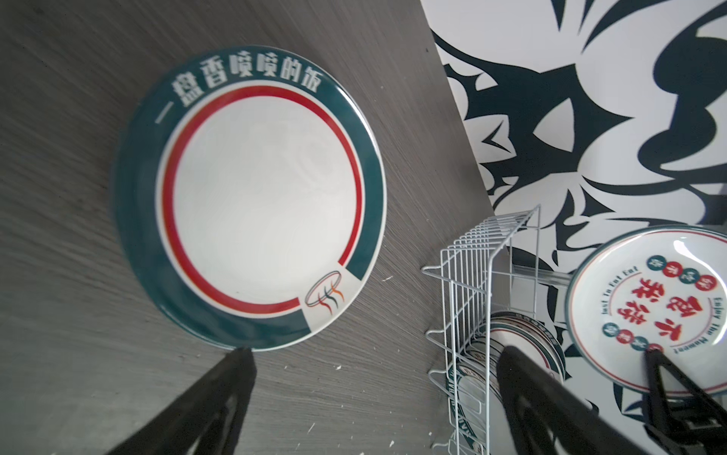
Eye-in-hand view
Query: What left/right and up/down correction puts the green-rimmed plate at <248, 187> dead ahead of the jaws, in centimeters?
Result: Left 8.3 cm, up 2.8 cm.
Query: how far till the fingertips are even with the green-rimmed plate at <248, 187>
Give it in centimeters.
Result: Roughly 10.2 cm.
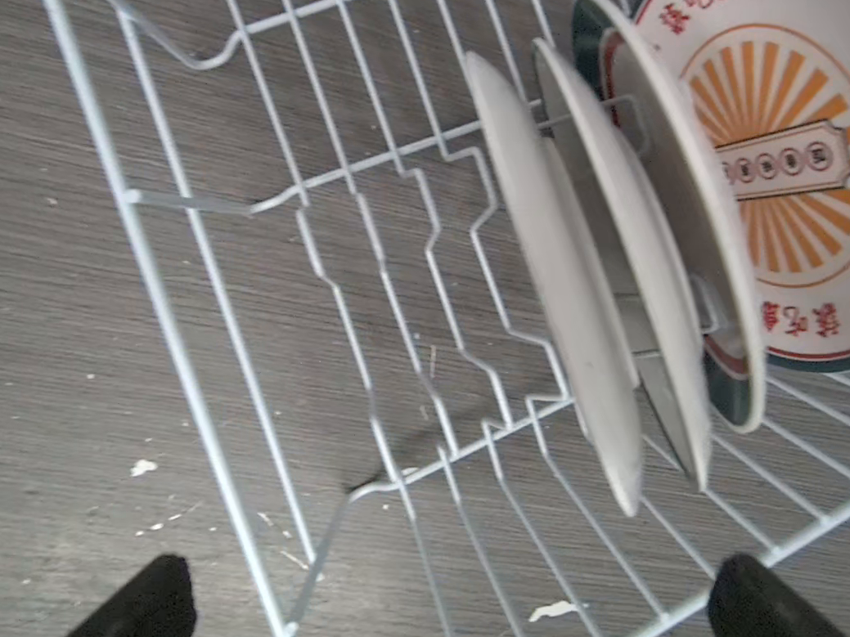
Query: how far till the fingertips are even with the white plate at <582, 356>
Give it in centimeters.
Result: Roughly 6.4 cm.
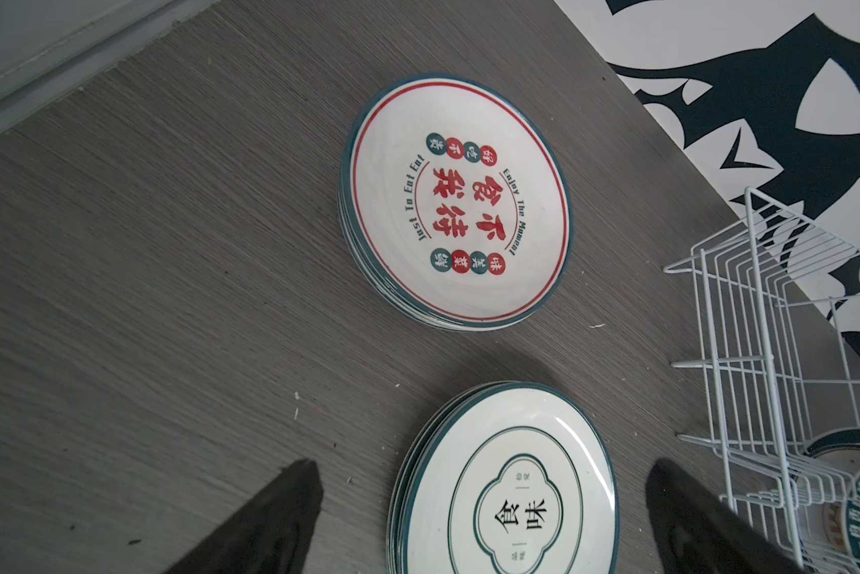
Query: how far till the fingertips are even with the top plate at <451, 175>
Give it in centimeters.
Result: Roughly 23.0 cm.
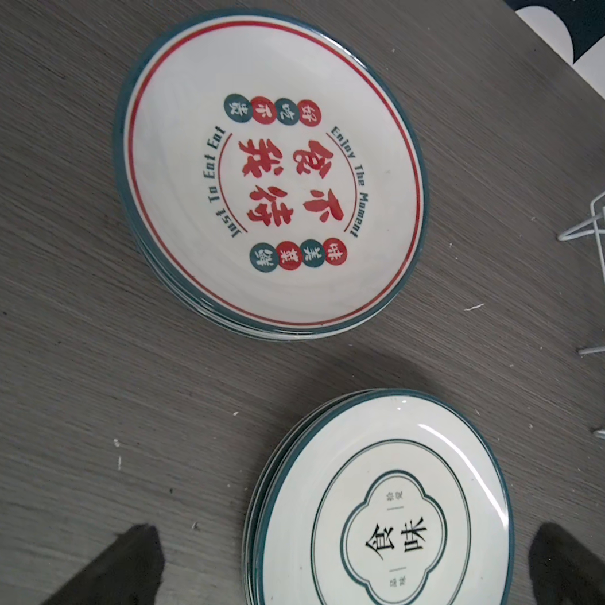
Query: how far till the fingertips are even with the top plate at <271, 175>
Give it in centimeters.
Result: Roughly 20.3 cm.
